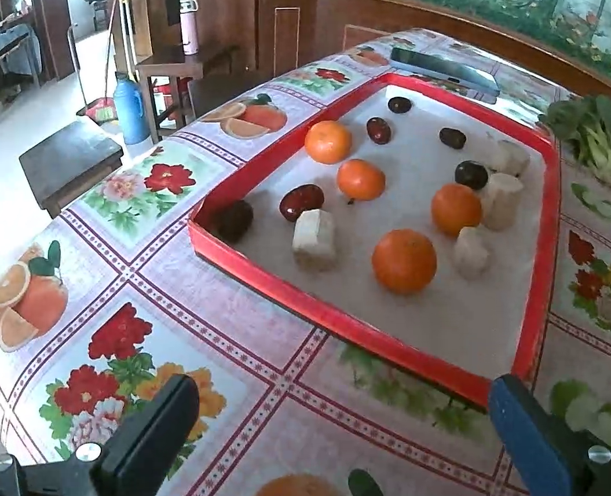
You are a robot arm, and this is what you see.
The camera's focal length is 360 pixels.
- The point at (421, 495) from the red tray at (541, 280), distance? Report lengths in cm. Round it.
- I'd say 14 centimetres.
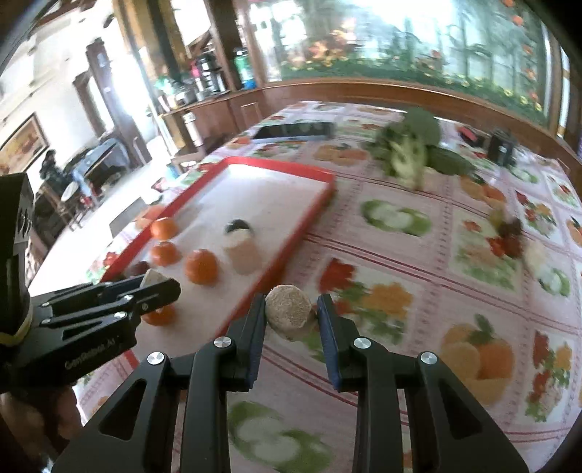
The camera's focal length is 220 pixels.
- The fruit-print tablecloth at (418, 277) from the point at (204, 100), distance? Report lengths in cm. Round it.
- I'd say 168 centimetres.
